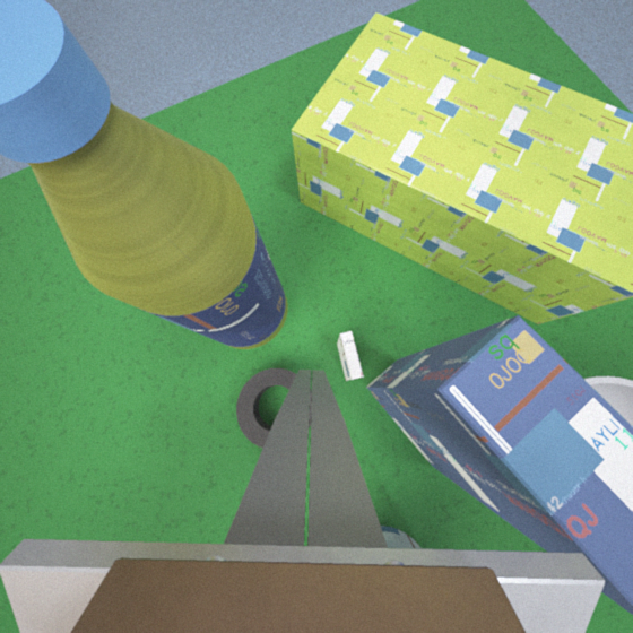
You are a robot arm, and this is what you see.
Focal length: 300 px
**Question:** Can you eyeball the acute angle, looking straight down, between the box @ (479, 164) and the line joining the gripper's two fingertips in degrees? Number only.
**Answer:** 29

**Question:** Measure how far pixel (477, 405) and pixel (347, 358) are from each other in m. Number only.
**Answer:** 0.108

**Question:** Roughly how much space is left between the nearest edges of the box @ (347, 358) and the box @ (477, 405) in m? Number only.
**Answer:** 0.011

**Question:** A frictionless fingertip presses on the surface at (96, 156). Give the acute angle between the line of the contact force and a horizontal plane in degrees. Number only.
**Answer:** 0

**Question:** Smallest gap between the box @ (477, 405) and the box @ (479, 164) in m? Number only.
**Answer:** 0.082

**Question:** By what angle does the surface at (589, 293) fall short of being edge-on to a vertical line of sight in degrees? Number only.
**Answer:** 0

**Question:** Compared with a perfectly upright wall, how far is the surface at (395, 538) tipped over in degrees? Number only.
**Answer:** 0

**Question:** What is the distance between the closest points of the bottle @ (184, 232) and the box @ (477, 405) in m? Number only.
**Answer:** 0.083

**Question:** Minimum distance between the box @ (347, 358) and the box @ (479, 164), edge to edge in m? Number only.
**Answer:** 0.091

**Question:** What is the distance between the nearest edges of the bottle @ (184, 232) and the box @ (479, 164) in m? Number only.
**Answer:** 0.074

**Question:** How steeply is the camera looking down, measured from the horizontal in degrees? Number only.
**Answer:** 77

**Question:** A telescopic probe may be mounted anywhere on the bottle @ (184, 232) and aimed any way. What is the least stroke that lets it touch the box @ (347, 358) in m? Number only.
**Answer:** 0.047

